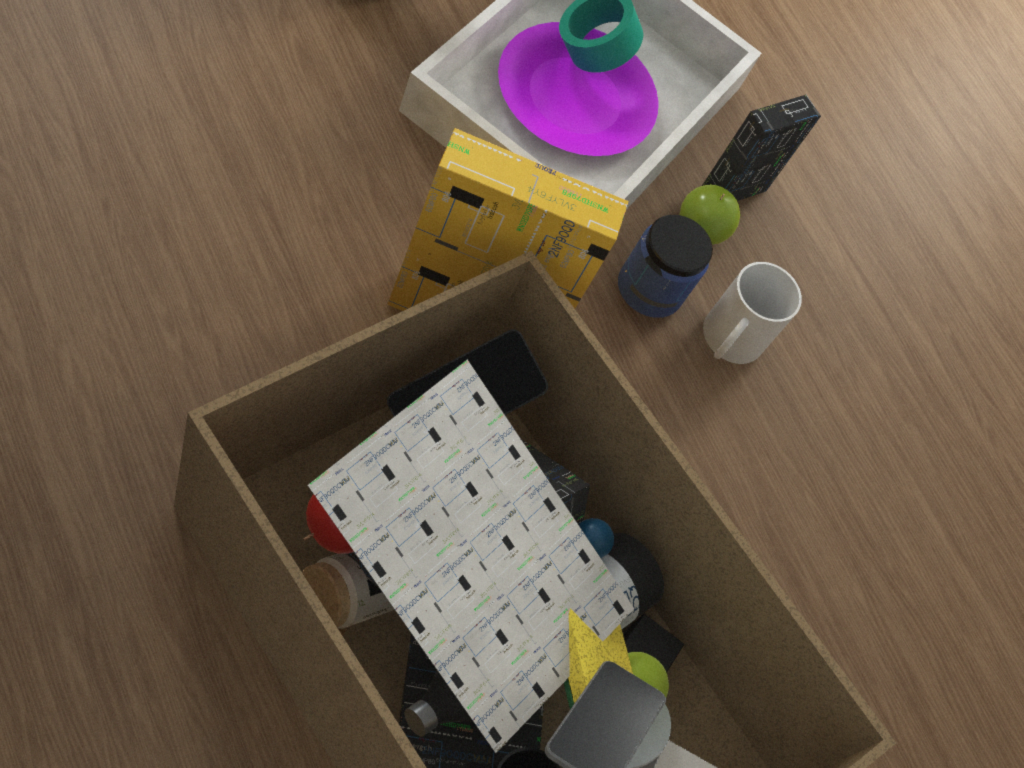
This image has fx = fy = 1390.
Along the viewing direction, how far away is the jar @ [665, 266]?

1.63 meters

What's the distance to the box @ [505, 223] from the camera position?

1.44 meters

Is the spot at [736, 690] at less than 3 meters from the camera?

yep

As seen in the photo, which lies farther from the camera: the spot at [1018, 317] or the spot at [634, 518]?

the spot at [1018, 317]

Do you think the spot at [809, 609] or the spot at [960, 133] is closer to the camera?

the spot at [809, 609]

